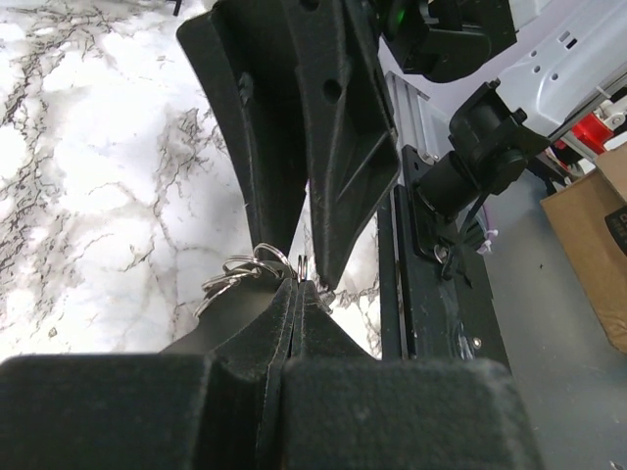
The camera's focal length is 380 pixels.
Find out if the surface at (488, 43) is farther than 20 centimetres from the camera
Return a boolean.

true

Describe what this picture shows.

Black robotic gripper parts meet around some thin, shiny metal wire loops above a white marble-patterned surface, with a grey floor and a cardboard box off to the right.

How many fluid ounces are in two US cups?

Two US cups hold 16 US fluid ounces.

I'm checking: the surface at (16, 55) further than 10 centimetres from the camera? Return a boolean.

true

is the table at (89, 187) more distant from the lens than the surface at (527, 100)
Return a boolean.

false

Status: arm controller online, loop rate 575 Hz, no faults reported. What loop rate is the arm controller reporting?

575 Hz

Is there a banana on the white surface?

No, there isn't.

